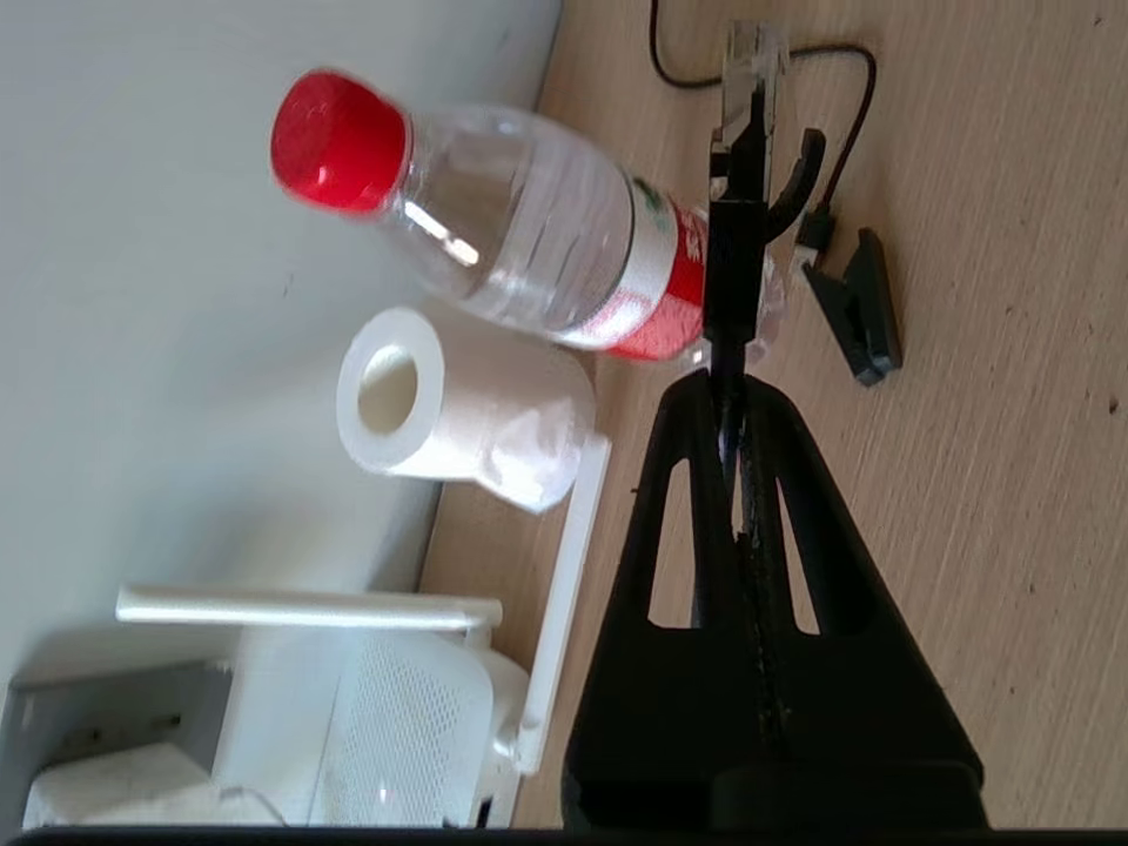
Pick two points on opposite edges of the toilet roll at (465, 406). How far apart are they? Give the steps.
Real size ≈ 12.4 cm
Endpoints: (340, 376), (588, 436)
Apparent size = √((588 − 340)² + (436 − 376)²) = 255 px
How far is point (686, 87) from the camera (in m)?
0.403
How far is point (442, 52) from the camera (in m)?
0.414
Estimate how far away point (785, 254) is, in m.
0.356
